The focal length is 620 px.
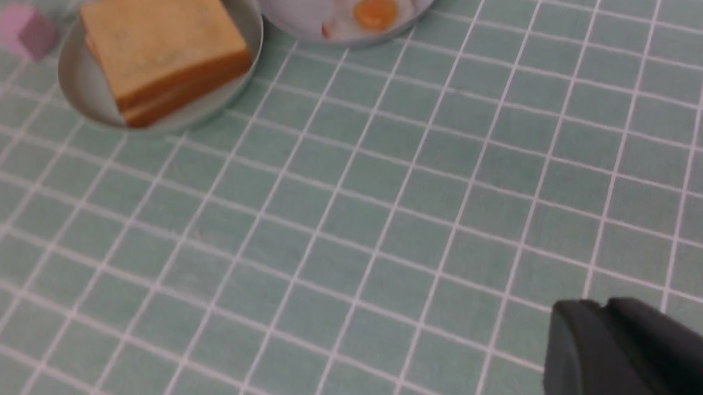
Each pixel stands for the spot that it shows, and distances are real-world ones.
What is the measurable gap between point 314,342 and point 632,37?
0.374 m

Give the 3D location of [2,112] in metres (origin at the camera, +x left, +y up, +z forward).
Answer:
(0.324, 0.079, 0.582)

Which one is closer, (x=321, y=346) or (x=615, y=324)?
(x=615, y=324)

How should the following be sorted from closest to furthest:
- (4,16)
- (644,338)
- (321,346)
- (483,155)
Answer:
(644,338)
(321,346)
(483,155)
(4,16)

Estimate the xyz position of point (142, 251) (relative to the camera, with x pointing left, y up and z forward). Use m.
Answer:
(0.164, -0.043, 0.491)

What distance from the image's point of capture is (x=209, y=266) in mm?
477

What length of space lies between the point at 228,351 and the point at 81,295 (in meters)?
0.129

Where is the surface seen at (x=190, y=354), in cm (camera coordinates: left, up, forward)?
(11.4, -11.1, 44.3)

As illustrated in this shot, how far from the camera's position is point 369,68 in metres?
0.560

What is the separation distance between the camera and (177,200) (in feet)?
1.678

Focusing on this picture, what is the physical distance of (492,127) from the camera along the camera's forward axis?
512mm

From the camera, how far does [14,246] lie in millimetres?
507

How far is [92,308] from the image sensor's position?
471mm

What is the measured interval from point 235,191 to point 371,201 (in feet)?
0.369

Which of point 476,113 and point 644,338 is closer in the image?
point 644,338

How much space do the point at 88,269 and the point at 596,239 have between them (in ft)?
1.257

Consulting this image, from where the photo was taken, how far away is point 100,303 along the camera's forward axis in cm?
47.2

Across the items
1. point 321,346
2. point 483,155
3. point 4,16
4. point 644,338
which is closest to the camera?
point 644,338

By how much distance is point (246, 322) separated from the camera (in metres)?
0.450

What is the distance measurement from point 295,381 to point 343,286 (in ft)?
0.246

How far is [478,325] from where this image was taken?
0.429 meters

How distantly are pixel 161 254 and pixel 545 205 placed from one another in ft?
0.969

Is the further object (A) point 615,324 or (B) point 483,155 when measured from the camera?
(B) point 483,155
